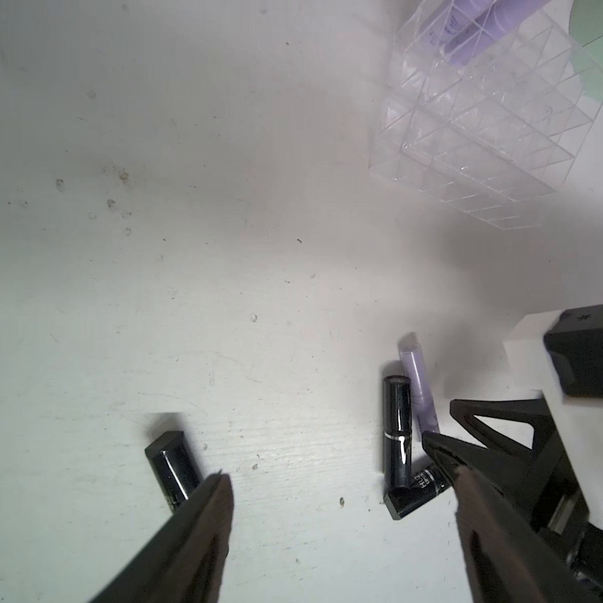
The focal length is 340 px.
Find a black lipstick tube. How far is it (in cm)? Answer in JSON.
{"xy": [398, 419], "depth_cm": 24.4}
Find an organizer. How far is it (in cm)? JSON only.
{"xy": [481, 132], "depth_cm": 28.3}
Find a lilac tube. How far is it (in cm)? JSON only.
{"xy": [501, 19], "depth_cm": 20.3}
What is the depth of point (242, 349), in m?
0.208
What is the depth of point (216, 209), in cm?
19.7
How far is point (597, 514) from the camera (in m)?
0.162
